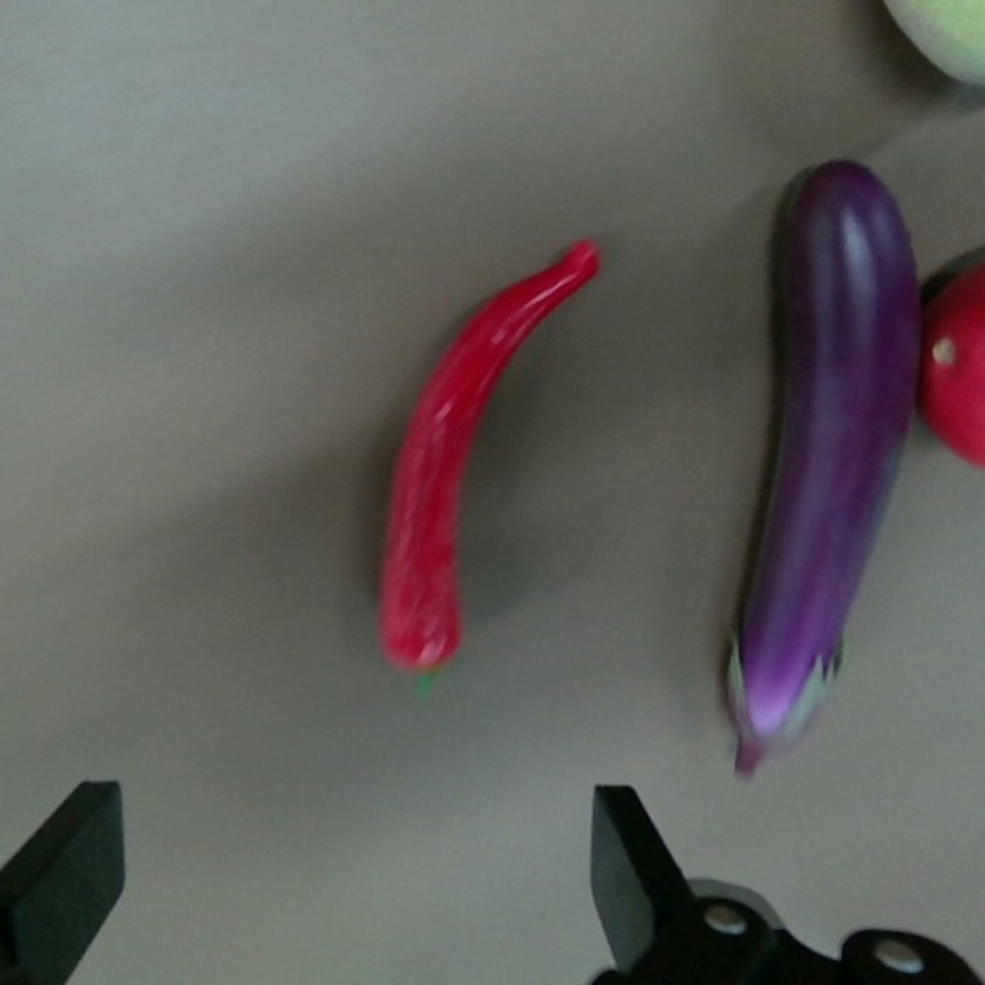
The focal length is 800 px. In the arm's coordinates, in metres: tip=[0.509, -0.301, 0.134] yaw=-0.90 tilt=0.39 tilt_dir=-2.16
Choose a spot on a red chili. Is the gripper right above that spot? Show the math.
Red chili: pixel (419, 585)
Where the gripper would land: (333, 503)
Gap right in the image ≈ 0.027 m
Gap up in the image ≈ -0.022 m
Image right, in the arm's axes = (cos(yaw), sin(yaw)) = (cos(-0.90), sin(-0.90)) = (0.622, -0.783)
Image up, in the arm's axes = (-sin(yaw), cos(yaw)) = (0.783, 0.622)
Move = gap right × image right + gap up × image up = 0.027 × (0.622, -0.783) + (-0.022) × (0.783, 0.622) = (0.000, -0.035) m
Goal = tip + move = (0.509, -0.301) + (0.000, -0.035) = (0.509, -0.336) m
Distance to move = √(0.000² + (-0.035)²) = 0.035 m
Lined up (within 0.02 m)? 0.035 ≥ 0.02, so no
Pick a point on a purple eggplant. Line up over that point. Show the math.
Purple eggplant: pixel (848, 286)
Where the gripper would land: (333, 503)
Gap right in the image ≈ 0.166 m
Gap up in the image ≈ 0.077 m
Image right, in the arm's axes = (cos(yaw), sin(yaw)) = (cos(-0.90), sin(-0.90)) = (0.622, -0.783)
Image up, in the arm's axes = (-sin(yaw), cos(yaw)) = (0.783, 0.622)
Move = gap right × image right + gap up × image up = 0.166 × (0.622, -0.783) + 0.077 × (0.783, 0.622) = (0.164, -0.082) m
Goal = tip + move = (0.509, -0.301) + (0.164, -0.082) = (0.673, -0.383) m
Distance to move = √(0.164² + (-0.082)²) = 0.183 m
Lined up before the move (within 0.02 m)? 0.183 ≥ 0.02, so no
